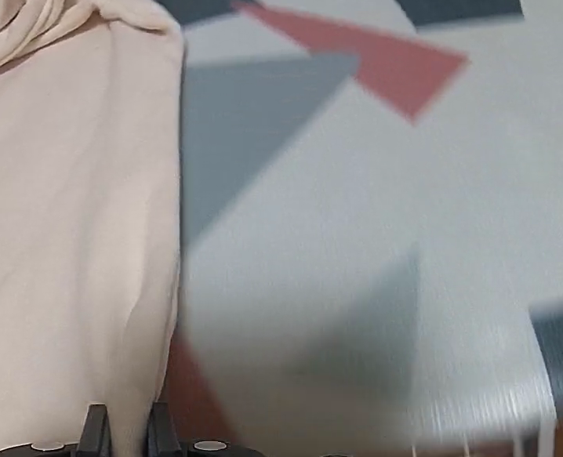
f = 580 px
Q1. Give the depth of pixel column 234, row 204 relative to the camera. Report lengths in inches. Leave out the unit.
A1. 9.2

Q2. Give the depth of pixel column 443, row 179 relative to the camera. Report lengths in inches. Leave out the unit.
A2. 9.0

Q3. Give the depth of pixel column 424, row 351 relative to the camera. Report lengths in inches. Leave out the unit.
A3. 7.3

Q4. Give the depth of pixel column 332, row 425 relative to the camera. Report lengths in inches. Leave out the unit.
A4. 6.9

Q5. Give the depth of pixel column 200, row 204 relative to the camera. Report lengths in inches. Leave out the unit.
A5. 9.1

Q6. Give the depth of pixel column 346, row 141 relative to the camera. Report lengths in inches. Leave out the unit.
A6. 9.8

